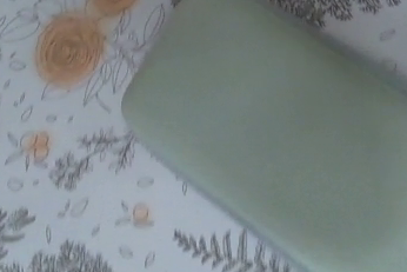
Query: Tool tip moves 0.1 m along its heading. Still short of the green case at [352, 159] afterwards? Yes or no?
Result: no
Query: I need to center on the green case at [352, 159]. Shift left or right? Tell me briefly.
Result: Hmm, right.
